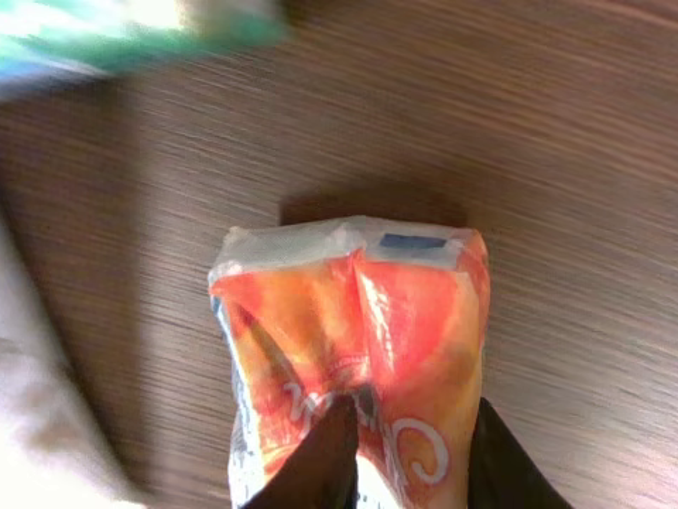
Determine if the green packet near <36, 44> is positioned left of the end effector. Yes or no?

yes

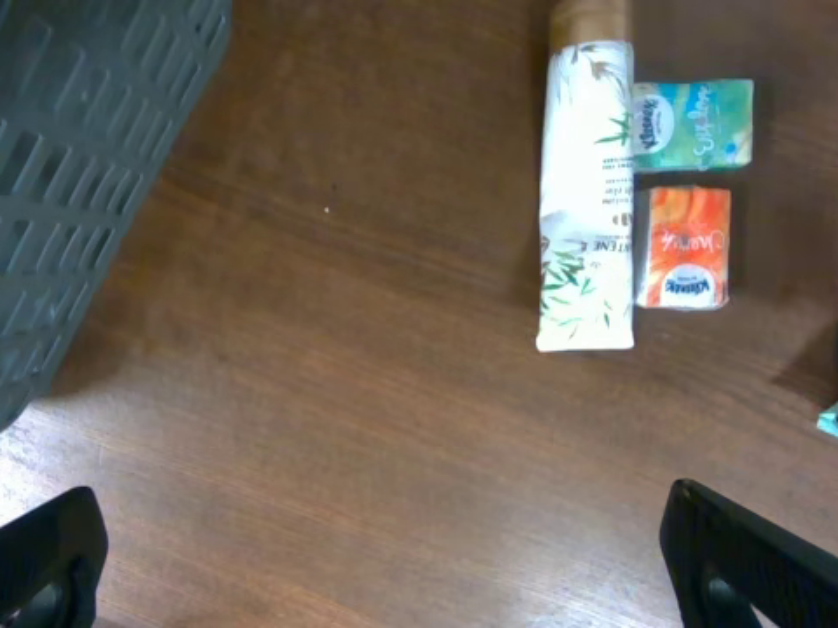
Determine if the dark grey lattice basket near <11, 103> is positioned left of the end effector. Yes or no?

yes

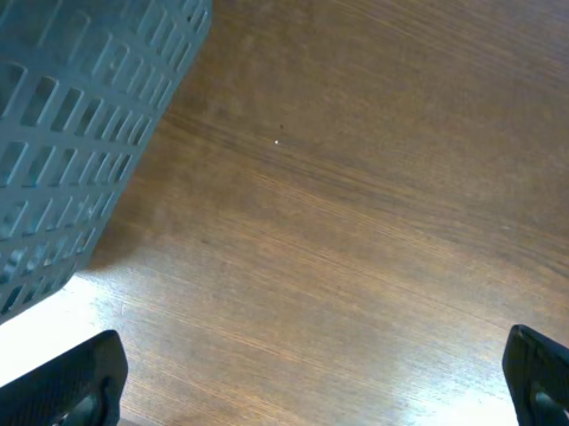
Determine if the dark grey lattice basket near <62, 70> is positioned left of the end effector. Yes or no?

yes

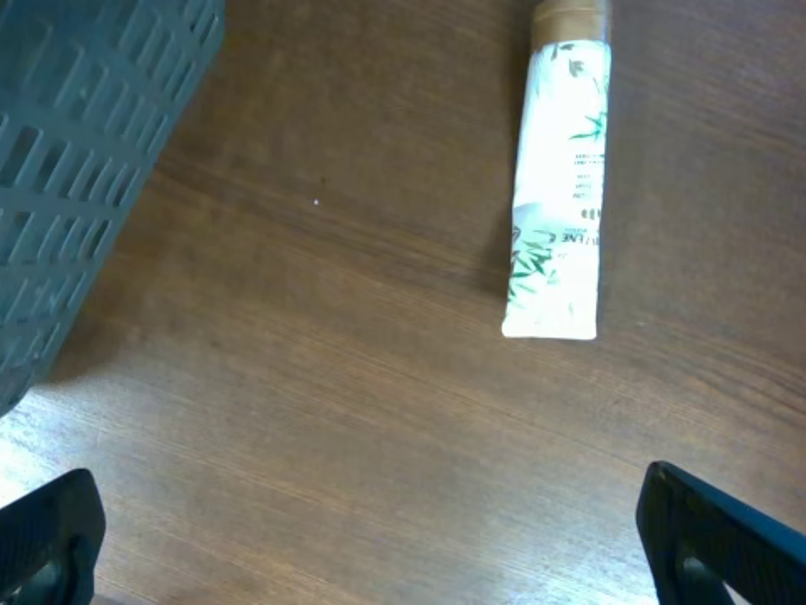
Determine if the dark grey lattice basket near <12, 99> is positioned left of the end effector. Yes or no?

yes

